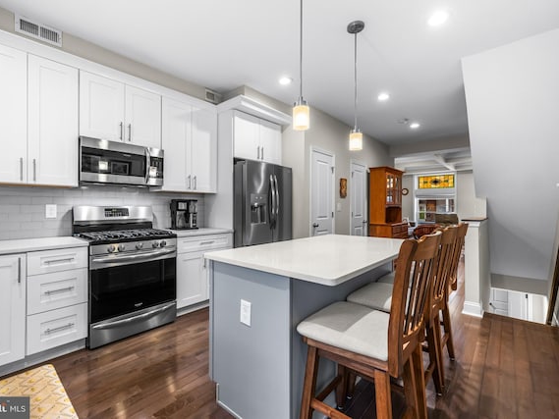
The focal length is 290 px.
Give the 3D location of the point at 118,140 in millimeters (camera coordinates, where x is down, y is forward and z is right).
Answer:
(-690, 2862, -1620)

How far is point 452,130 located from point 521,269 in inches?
109

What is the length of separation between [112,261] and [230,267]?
144cm

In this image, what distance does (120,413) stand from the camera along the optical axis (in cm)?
168

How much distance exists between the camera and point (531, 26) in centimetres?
254

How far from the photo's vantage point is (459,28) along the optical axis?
2.55 m

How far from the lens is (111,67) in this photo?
2.92m

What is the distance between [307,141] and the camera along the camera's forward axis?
432 centimetres

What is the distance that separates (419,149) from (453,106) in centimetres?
236

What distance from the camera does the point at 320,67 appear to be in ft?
10.7

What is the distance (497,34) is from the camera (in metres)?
2.65

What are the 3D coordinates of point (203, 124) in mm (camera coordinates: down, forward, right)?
(-1082, 3623, -960)

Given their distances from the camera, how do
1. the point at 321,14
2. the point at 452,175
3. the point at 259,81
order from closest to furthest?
1. the point at 321,14
2. the point at 259,81
3. the point at 452,175

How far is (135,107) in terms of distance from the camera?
2.97 metres

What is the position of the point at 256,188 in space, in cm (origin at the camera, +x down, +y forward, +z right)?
(-26, 361, -29)

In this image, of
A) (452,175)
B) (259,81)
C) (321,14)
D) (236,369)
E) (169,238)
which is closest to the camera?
(236,369)

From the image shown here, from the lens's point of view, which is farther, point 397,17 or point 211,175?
point 211,175

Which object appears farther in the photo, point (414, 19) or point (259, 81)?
point (259, 81)

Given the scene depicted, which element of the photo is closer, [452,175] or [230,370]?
[230,370]

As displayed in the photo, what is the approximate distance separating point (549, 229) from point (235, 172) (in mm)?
4289

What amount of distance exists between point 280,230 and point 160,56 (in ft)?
8.09

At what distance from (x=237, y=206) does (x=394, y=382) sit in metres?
2.40

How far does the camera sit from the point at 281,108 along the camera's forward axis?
435 centimetres
